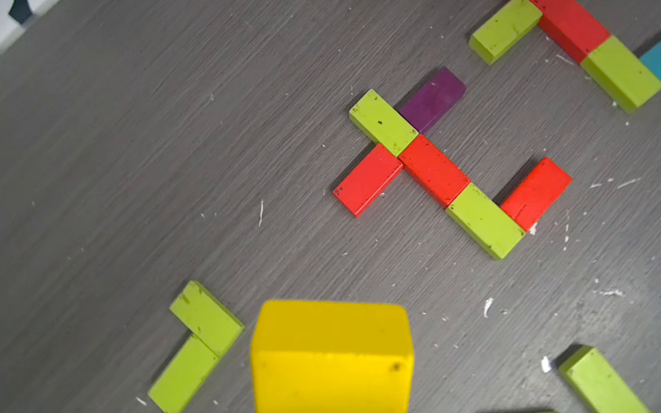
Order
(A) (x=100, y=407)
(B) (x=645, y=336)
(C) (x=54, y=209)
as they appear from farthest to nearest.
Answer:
1. (C) (x=54, y=209)
2. (A) (x=100, y=407)
3. (B) (x=645, y=336)

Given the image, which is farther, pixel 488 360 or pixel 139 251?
pixel 139 251

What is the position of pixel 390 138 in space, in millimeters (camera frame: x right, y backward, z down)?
(53, -340, -56)

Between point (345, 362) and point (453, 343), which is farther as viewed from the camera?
point (453, 343)

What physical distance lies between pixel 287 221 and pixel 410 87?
0.166 m

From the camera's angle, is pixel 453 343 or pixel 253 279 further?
pixel 253 279

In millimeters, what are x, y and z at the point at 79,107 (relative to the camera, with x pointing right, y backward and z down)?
(-265, -399, -97)

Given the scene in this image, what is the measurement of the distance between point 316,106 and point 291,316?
31.7 centimetres

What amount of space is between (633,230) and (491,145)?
134mm

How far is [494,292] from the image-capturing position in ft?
1.045

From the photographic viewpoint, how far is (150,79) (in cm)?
39.7

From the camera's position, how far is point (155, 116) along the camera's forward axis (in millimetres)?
386

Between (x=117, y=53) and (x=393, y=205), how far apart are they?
33.0 centimetres

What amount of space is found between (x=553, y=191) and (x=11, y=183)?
52.1 cm

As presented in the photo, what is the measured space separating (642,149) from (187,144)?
0.416 m

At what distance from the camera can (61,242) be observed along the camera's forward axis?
365mm

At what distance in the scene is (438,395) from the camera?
0.302 m

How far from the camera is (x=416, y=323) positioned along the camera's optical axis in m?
0.317

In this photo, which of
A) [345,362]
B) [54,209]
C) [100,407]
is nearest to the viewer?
[345,362]

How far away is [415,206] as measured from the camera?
341 millimetres

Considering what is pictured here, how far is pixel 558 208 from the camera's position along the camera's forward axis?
0.331 metres

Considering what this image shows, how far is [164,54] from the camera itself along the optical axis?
1.320 feet

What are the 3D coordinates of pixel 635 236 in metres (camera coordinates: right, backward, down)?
(0.257, -0.321, 0.025)
